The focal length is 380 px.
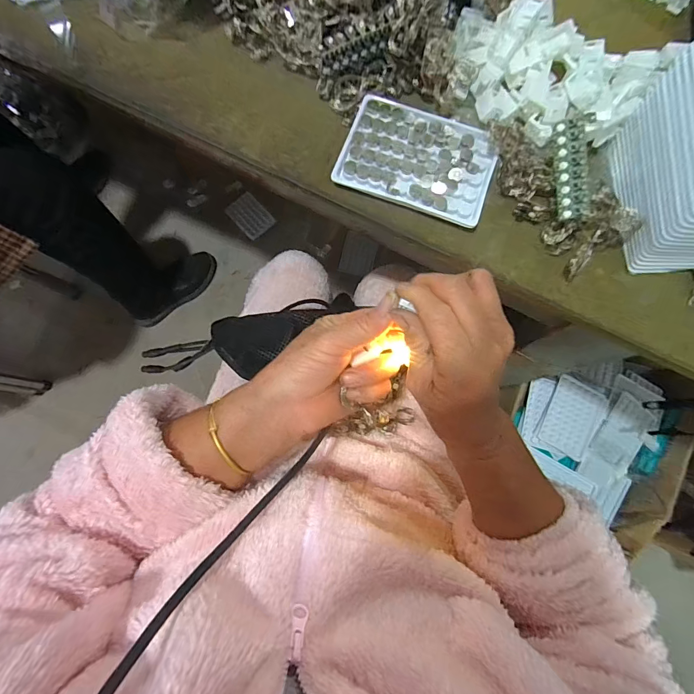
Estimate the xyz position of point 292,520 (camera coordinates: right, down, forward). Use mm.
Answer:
(-36, 114, 249)

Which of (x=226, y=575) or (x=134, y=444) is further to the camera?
(x=134, y=444)

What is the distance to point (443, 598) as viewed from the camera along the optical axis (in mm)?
265

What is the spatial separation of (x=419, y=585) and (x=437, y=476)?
5.79 inches

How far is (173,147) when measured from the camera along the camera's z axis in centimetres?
103.0

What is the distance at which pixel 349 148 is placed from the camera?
1.086ft

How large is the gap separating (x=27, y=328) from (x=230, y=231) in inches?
24.89

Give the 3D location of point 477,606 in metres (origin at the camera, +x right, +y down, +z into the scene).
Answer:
(0.085, 0.169, 0.248)

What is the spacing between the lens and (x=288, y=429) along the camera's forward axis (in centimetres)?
27.3

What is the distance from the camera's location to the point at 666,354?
1.058 ft

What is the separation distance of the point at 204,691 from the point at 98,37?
19.97 inches

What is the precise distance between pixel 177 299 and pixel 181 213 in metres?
0.281

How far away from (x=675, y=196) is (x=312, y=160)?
0.922ft

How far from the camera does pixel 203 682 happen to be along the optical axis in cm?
16.5

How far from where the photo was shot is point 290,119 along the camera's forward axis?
345 millimetres

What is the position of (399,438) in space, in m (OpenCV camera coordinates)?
(0.058, 0.102, 0.424)

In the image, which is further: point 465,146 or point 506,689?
point 465,146

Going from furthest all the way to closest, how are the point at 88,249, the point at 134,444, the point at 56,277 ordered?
1. the point at 56,277
2. the point at 88,249
3. the point at 134,444

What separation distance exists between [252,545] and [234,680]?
70 mm

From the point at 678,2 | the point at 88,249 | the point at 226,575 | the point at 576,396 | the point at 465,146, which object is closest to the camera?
the point at 226,575

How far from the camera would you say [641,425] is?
728 millimetres

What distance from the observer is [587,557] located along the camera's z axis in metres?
0.267
